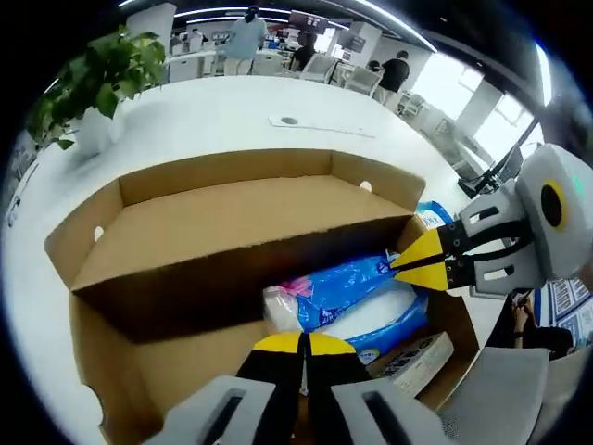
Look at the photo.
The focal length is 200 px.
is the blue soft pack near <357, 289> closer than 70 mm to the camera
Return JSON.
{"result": false}
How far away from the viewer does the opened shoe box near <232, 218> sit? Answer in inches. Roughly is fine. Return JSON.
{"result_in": 5}
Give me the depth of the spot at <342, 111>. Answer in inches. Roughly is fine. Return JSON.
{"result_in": 21}
